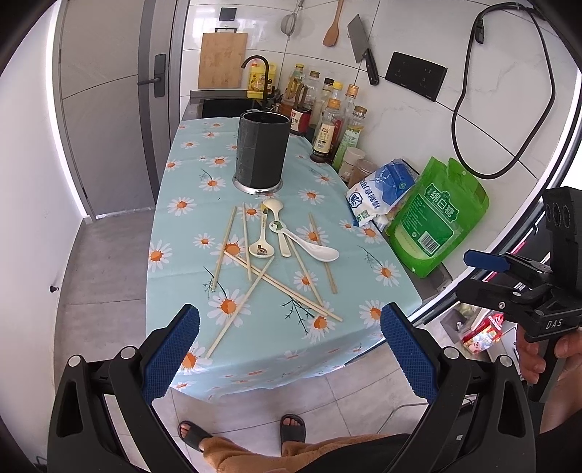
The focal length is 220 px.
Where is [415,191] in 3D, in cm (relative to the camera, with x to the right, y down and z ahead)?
(25.2, -10.6, 40.2)

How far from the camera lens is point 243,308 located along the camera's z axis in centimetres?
30.9

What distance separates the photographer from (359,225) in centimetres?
48.3

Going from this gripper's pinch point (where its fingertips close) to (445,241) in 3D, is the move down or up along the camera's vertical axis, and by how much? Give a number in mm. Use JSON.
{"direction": "up", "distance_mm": 39}

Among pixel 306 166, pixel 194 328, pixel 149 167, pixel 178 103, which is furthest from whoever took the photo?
pixel 149 167

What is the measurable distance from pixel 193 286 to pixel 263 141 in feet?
0.958

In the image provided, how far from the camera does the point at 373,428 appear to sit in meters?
0.859

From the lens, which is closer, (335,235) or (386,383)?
(335,235)

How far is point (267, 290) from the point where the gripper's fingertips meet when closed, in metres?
0.213

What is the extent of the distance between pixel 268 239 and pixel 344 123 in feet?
1.368

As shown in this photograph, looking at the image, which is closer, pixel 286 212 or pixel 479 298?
pixel 479 298

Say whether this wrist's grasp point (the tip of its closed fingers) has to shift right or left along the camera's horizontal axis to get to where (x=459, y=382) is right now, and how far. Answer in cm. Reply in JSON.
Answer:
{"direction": "right", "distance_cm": 5.6}

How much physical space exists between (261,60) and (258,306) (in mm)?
1305

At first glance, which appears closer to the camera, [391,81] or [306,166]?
[391,81]

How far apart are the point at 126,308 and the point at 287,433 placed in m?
1.113

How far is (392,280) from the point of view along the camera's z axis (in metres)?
0.398

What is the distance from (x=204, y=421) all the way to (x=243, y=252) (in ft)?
3.209

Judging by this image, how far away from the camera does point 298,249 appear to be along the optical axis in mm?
403

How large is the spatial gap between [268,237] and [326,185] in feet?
0.816

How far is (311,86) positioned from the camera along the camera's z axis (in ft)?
2.138

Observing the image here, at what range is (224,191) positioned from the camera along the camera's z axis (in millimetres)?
473

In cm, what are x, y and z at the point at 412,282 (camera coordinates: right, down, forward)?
(24.3, 7.9, 40.5)

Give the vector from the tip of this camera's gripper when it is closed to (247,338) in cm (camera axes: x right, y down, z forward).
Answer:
(-6.1, 9.3, 14.9)

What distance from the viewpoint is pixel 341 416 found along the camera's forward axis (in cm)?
90.0

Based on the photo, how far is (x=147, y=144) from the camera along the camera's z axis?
45.46 inches

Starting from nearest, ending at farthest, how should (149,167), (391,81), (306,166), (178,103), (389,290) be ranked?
(389,290)
(391,81)
(306,166)
(178,103)
(149,167)

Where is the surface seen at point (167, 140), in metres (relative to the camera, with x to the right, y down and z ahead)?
(-0.818, -0.673, 1.196)
